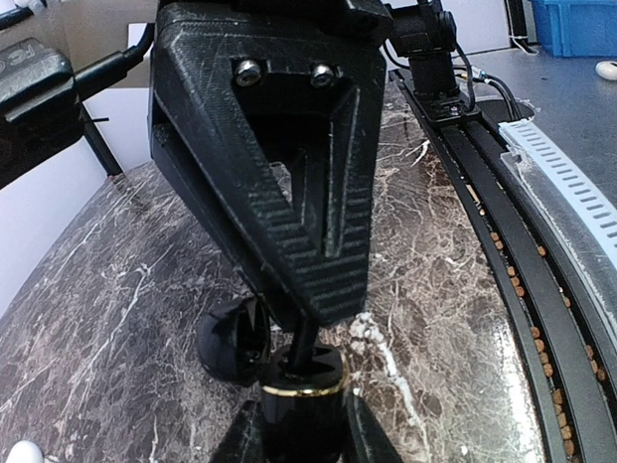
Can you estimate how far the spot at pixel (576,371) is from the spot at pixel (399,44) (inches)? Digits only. 15.5
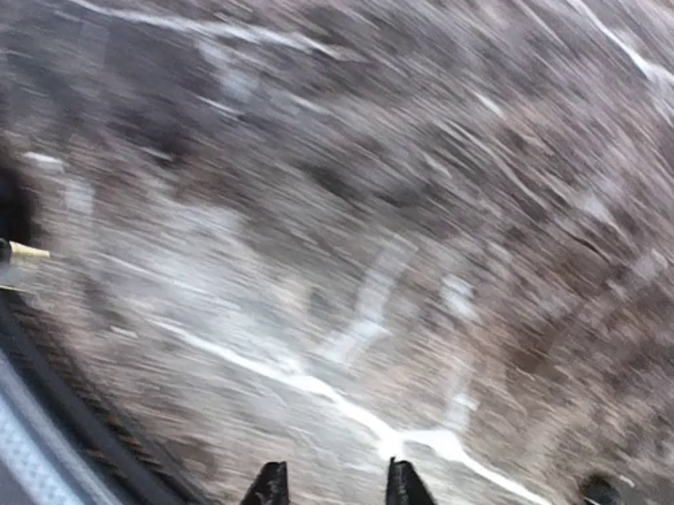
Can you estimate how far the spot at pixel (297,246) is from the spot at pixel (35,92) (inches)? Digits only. 9.6
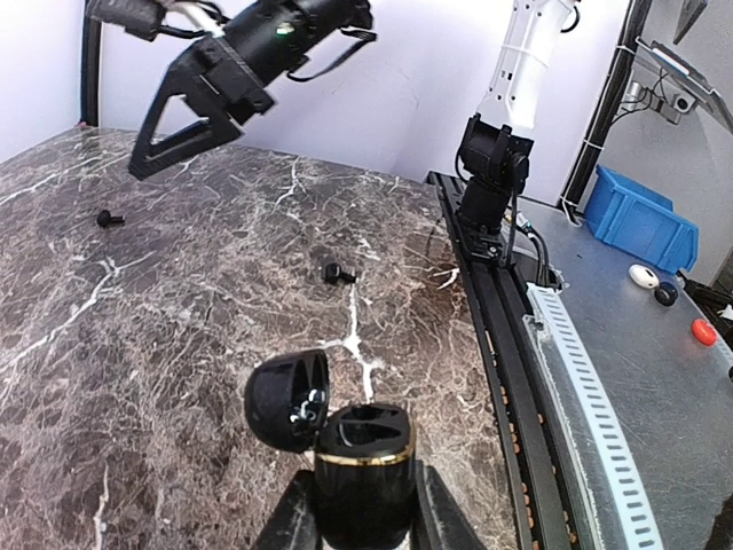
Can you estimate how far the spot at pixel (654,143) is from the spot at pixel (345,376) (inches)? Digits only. 40.6
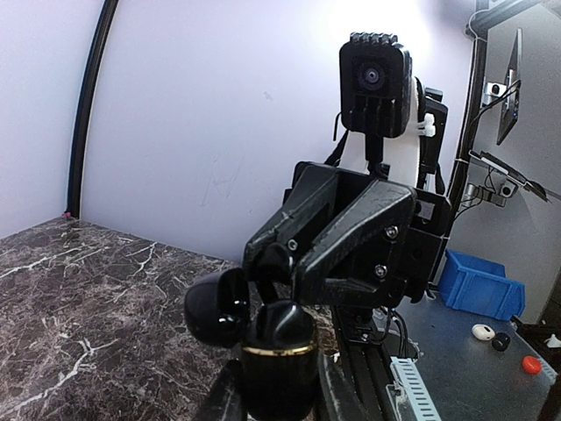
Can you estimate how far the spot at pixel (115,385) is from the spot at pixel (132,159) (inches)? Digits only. 23.7
